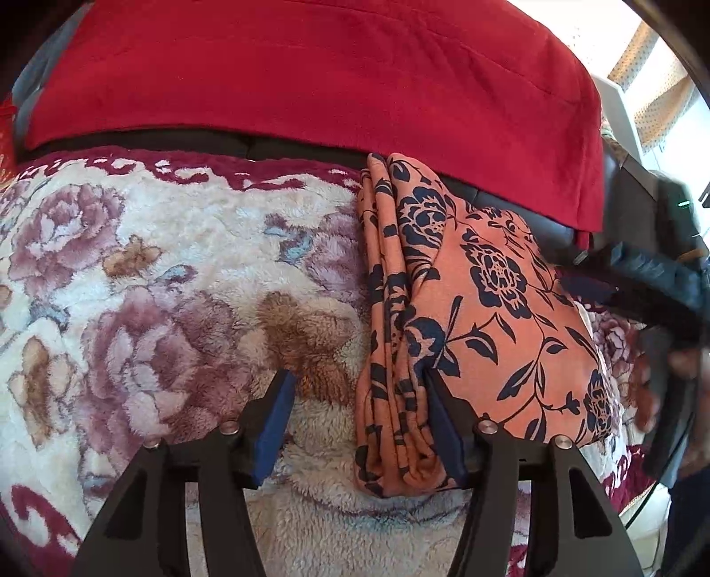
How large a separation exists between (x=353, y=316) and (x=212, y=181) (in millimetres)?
204

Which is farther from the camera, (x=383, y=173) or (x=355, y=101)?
(x=355, y=101)

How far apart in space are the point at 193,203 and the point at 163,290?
95 mm

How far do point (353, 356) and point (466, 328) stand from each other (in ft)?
0.209

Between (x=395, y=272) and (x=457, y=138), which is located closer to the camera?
(x=395, y=272)

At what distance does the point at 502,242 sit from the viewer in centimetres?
22.8

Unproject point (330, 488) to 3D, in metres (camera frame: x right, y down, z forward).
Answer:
(-0.011, 0.085, 0.105)

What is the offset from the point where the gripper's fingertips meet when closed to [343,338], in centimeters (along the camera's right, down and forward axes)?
(-0.6, -1.6, 1.8)

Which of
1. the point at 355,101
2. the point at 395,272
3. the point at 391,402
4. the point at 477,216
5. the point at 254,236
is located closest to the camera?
the point at 391,402

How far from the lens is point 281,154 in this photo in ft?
0.996

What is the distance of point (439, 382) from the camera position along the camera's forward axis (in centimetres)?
10.0

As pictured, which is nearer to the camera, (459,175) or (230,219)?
(230,219)

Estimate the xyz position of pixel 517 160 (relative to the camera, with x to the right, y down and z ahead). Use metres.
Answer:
(0.281, -0.246, 0.358)

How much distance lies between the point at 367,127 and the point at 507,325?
12.00 inches

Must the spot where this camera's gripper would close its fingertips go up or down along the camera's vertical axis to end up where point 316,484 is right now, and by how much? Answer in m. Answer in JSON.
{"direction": "down", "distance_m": 0.049}

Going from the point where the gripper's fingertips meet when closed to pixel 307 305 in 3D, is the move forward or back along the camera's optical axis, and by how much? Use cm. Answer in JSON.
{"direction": "forward", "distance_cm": 2.9}

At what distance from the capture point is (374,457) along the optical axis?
10.7cm

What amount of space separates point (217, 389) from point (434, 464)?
0.111 m

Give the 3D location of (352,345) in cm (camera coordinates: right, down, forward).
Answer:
(-0.1, 2.3, 14.7)

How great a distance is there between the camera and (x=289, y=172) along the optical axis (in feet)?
0.851

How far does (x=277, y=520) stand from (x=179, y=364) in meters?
0.098

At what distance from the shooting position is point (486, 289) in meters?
0.167

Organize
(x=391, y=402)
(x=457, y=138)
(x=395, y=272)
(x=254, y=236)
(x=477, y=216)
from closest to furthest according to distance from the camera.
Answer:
1. (x=391, y=402)
2. (x=395, y=272)
3. (x=254, y=236)
4. (x=477, y=216)
5. (x=457, y=138)

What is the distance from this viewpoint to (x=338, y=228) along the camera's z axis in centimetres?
20.1

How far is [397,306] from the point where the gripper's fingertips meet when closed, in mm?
41

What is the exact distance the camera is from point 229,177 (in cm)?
23.6

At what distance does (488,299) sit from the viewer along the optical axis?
0.530 feet
